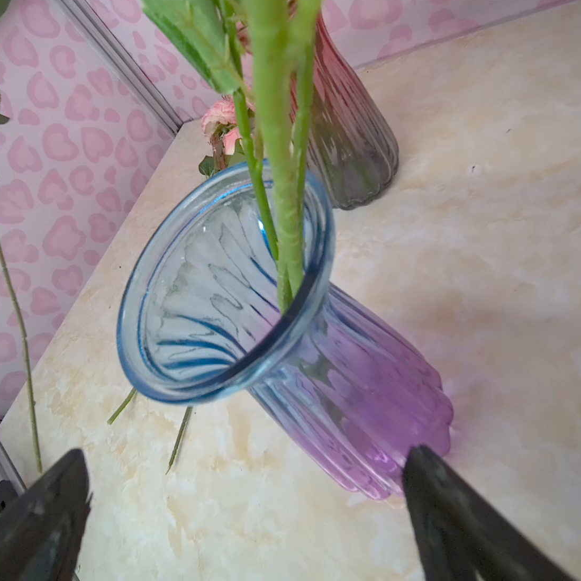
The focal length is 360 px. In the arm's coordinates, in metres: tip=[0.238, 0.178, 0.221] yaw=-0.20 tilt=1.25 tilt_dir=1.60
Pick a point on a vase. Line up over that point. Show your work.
Vase: at (330, 370)
Spot straight below the gripper: (430, 537)
Gap right in the image: about 0.008 m (measured parallel to the ground, though from here the point appears left of the landing spot)
Gap up in the image: about 0.046 m
Image right, in the arm's axes = (cos(yaw), sin(yaw)) = (cos(-0.20), sin(-0.20)) = (0.980, -0.199)
Image up, in the arm's axes = (-sin(yaw), cos(yaw)) = (0.199, 0.980)
Move = gap right * image right + gap up * image up = 0.008 * (0.980, -0.199) + 0.046 * (0.199, 0.980) = (0.017, 0.043) m
New position = tip + move = (0.238, 0.178) + (0.017, 0.043) = (0.255, 0.221) m
Distance to move = sqrt(0.017^2 + 0.043^2) = 0.046 m
Lined up before moving (within 0.02 m)? 0.046 >= 0.02, so no
